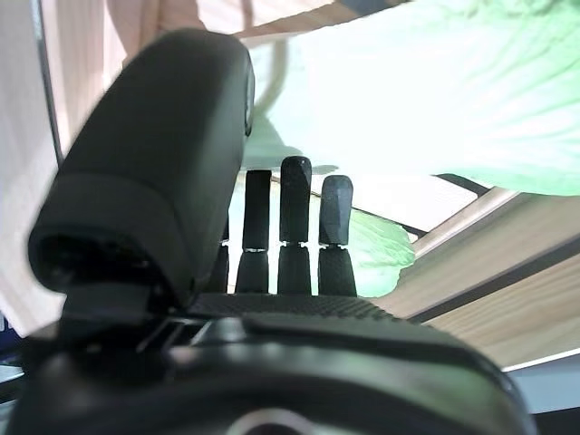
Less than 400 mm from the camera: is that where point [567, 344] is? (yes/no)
Yes.
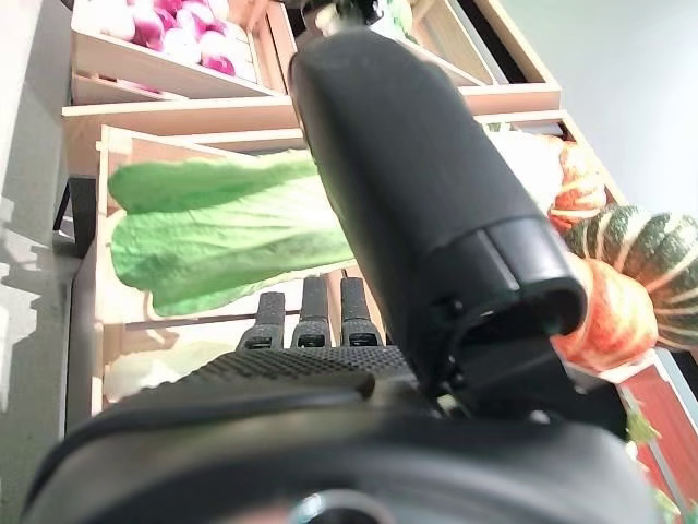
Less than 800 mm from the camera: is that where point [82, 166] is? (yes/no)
Yes.
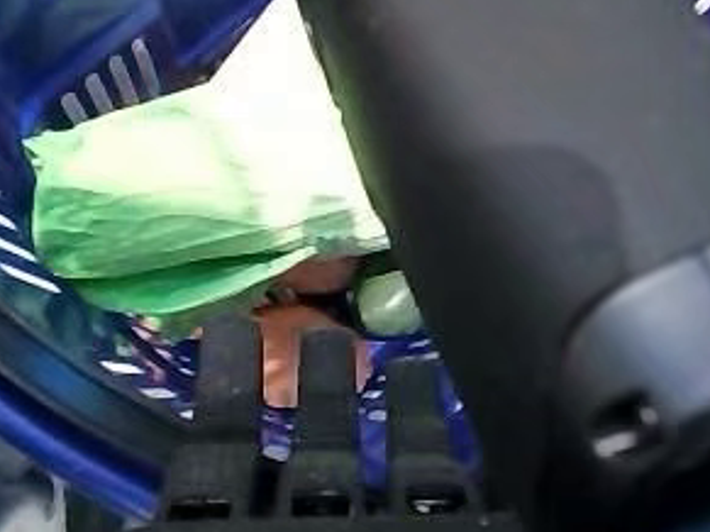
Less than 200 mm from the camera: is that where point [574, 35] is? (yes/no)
Yes.
